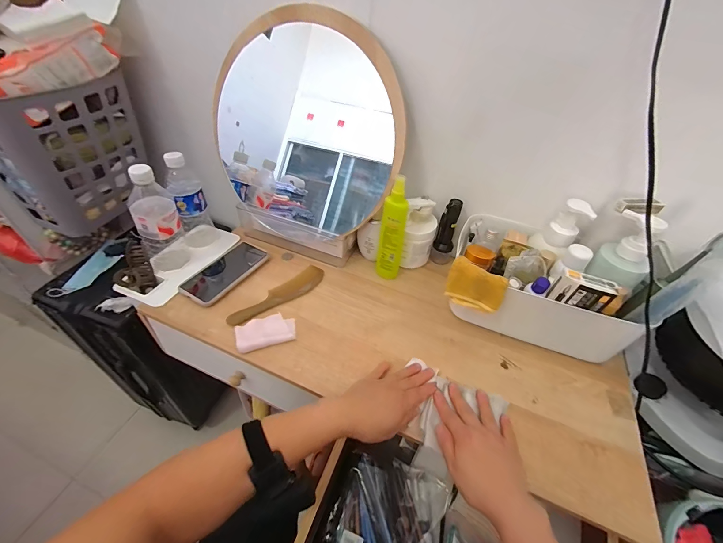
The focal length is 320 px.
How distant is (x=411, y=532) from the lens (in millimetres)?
437

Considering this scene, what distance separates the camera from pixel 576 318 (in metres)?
0.461

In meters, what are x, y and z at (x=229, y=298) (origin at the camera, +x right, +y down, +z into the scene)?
(-0.242, 0.049, 0.577)

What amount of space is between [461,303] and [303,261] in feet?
1.115

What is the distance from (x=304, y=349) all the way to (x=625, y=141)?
577mm

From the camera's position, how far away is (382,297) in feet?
2.028

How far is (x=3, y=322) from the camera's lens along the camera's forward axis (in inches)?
49.94

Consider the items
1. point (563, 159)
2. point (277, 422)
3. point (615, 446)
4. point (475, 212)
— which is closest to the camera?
point (277, 422)

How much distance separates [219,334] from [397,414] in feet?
1.030

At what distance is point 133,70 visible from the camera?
68.3 centimetres

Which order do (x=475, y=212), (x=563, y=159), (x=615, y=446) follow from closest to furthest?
(x=615, y=446) < (x=563, y=159) < (x=475, y=212)

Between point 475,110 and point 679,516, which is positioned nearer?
point 679,516

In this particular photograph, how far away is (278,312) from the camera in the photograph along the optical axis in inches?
22.03

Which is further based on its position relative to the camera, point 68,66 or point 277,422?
point 68,66

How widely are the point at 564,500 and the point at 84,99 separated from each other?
1013 millimetres

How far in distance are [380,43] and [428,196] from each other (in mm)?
273

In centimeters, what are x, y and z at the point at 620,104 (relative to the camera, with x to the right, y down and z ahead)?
(36.9, -23.8, 45.0)

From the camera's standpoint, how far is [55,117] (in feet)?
1.901

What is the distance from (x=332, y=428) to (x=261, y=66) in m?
0.857

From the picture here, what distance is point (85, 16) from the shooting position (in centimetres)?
56.8

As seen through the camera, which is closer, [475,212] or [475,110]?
[475,110]

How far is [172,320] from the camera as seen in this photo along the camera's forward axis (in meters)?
0.540

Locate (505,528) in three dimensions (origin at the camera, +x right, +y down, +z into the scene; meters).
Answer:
(0.144, 0.257, 0.315)
